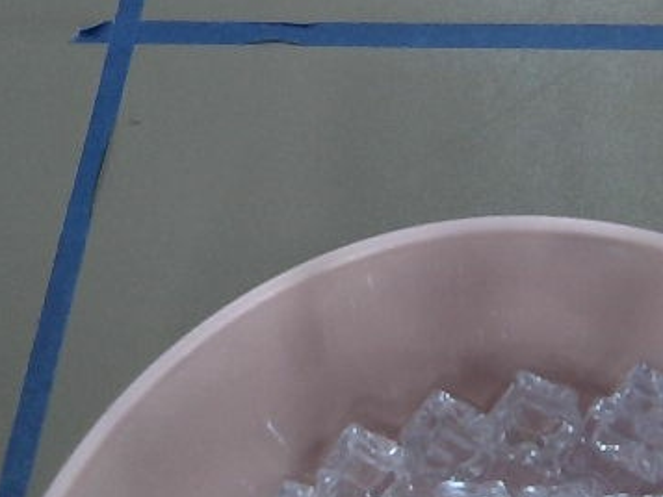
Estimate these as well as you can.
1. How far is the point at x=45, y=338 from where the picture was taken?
298 mm
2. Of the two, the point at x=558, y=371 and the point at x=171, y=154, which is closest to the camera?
The point at x=558, y=371
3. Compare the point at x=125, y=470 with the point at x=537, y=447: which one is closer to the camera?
The point at x=125, y=470
